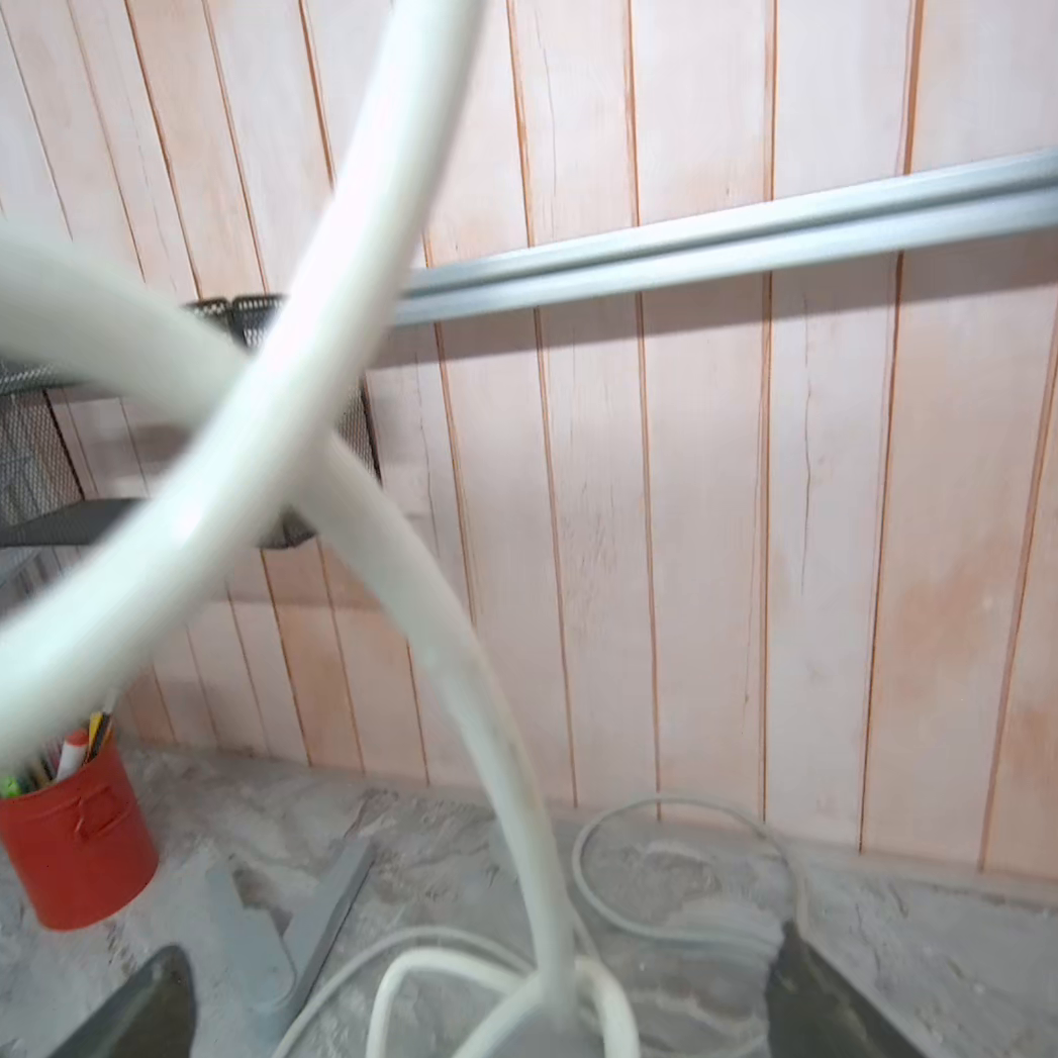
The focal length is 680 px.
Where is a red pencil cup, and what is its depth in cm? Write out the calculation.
Pixel: (77, 840)
Endpoints: (54, 783), (116, 912)
Size in pixels = sqrt((116 - 54)**2 + (912 - 783)**2) = 143 px
Actual size ~ 11.0 cm
Distance = focal length * actual size / size in pixels = 680 * 11.0 / 143 = 52.3 cm
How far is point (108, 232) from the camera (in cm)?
56.0
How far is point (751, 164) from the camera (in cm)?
39.1
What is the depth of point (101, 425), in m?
0.63
